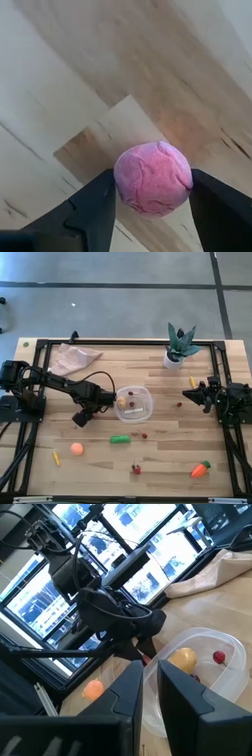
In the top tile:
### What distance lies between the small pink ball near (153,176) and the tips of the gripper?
About 1.6 centimeters from the small pink ball near (153,176).

